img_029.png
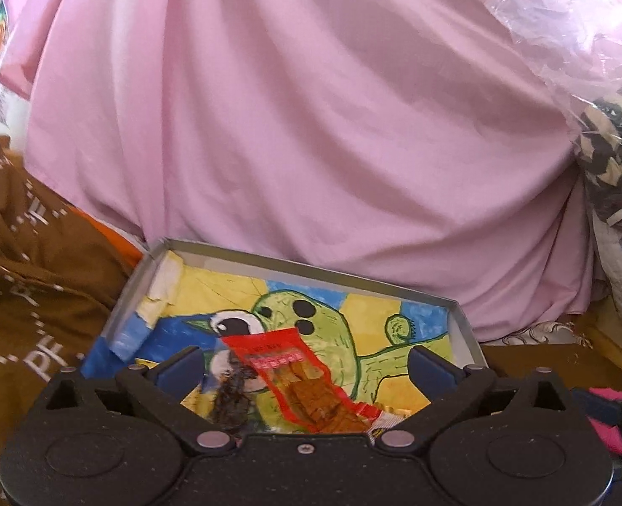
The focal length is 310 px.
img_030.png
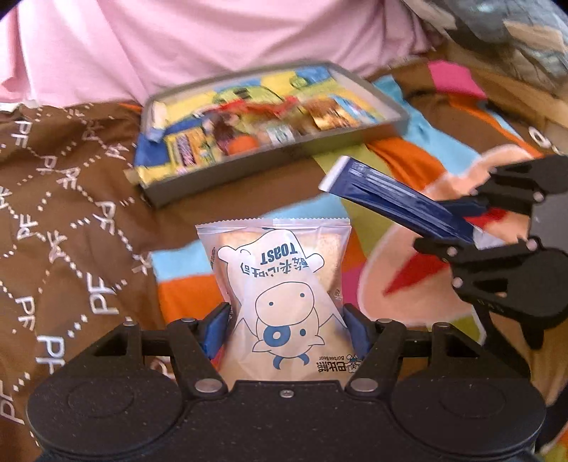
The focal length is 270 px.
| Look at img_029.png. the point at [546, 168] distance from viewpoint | 334 millimeters |
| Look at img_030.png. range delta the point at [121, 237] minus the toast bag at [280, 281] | 87 millimeters |
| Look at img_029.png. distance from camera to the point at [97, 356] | 180 millimeters |
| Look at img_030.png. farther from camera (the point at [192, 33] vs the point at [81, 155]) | the point at [192, 33] |
